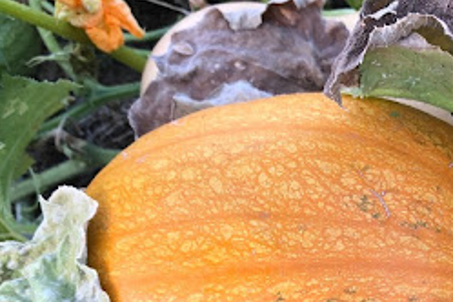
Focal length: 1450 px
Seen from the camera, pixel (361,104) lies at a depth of 86.4 cm.
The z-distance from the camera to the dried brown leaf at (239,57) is 98.4 cm.
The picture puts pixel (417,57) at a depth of 82.3 cm.
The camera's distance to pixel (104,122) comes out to 120.8 cm.
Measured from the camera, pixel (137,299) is 80.0 cm away.
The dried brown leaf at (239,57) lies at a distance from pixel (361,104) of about 15.7 cm.
